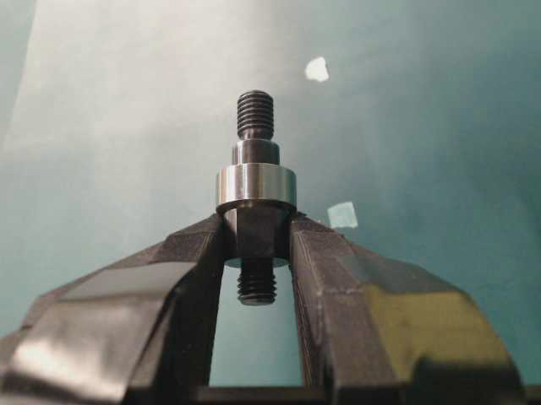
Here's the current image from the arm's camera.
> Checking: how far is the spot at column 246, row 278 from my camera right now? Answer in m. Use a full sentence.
The camera sees the spot at column 246, row 278 at a depth of 0.154 m.
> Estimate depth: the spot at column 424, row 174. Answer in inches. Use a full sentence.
The z-distance from the camera to the spot at column 424, row 174 is 9.0 in.
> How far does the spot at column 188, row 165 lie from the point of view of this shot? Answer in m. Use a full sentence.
The z-distance from the camera to the spot at column 188, row 165 is 0.260 m.
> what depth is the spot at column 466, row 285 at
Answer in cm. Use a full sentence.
The distance from the camera to the spot at column 466, row 285 is 21.0 cm.
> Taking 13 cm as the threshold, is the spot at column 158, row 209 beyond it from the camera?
Yep
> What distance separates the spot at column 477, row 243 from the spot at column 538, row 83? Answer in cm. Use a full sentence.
The vector from the spot at column 477, row 243 to the spot at column 538, row 83 has a length of 7.3 cm.
